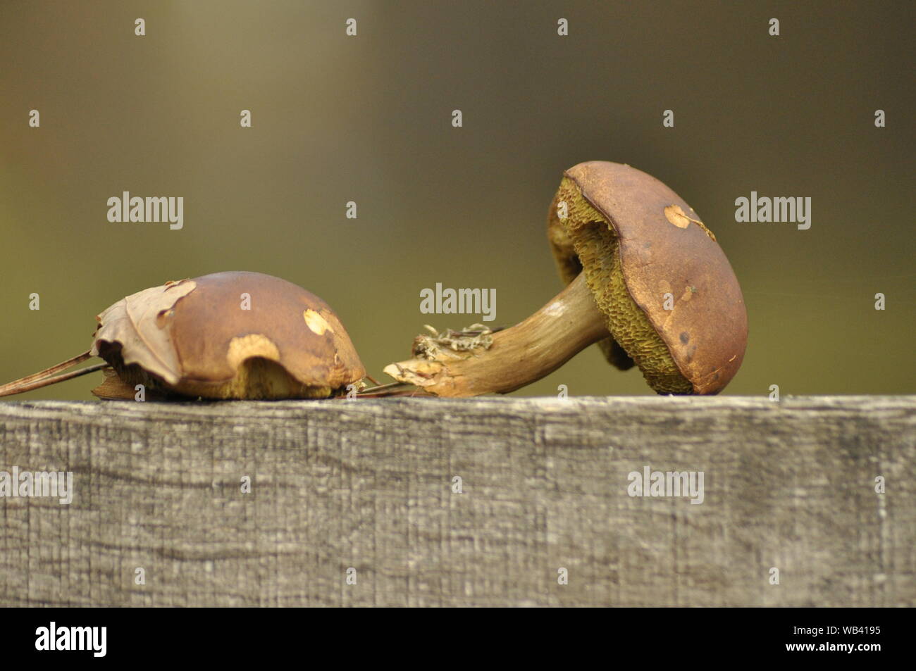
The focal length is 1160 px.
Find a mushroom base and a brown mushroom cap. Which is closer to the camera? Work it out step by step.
Mushroom base: pixel (507, 349), depth ≈ 37.2 cm
Brown mushroom cap: pixel (231, 338), depth ≈ 30.6 cm
Comparison: 30.6 < 37.2
Closer: brown mushroom cap
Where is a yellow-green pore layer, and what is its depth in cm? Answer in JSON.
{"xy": [611, 289], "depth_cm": 33.6}
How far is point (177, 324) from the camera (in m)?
0.31
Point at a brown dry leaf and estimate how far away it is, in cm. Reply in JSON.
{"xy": [144, 329], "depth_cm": 31.1}
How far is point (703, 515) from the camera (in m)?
0.30
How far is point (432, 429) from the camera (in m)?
0.31
